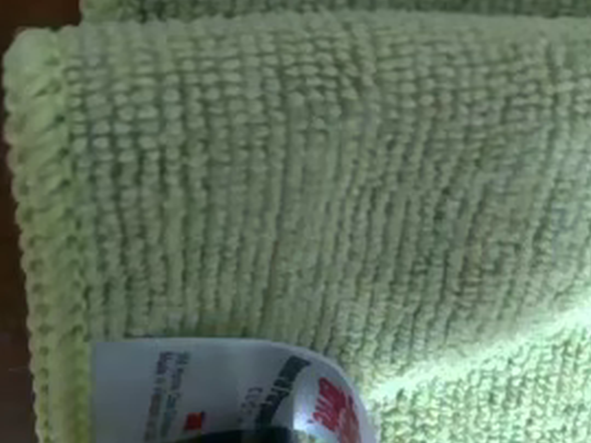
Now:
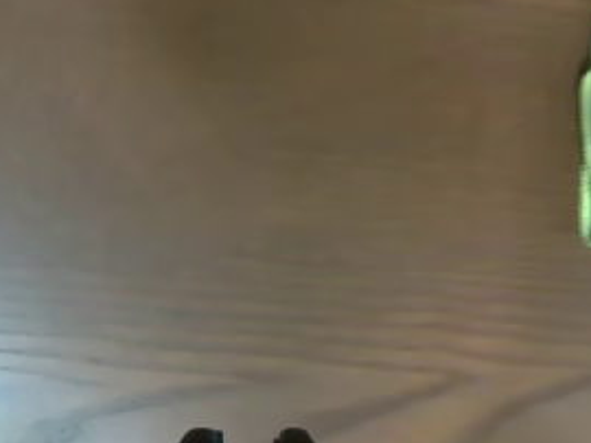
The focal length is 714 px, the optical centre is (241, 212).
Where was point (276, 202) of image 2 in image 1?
out of view
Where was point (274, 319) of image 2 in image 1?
out of view
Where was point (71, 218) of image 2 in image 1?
out of view
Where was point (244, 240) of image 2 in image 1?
out of view
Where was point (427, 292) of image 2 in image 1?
out of view
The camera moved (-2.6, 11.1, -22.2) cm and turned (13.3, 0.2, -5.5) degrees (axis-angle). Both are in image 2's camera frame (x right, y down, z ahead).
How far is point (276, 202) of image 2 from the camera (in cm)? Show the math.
In image 1: out of view, so can't triangulate
Depth ≈ 31.4 cm
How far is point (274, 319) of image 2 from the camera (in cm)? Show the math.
In image 1: out of view, so can't triangulate
Depth ≈ 32.0 cm
